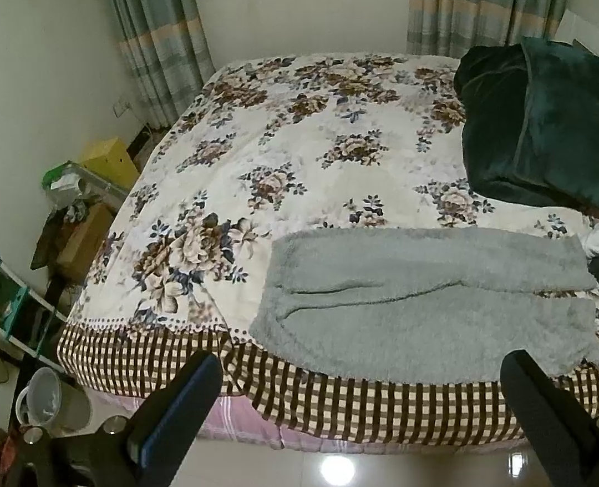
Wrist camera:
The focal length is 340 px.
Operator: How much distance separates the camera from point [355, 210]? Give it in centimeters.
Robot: 97.0 cm
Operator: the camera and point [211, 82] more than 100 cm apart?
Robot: yes
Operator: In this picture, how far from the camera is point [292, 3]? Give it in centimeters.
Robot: 164.3 cm
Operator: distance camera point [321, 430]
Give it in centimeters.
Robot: 63.9 cm
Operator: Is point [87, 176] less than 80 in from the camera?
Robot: yes
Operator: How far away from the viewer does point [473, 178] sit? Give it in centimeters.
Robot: 91.9 cm
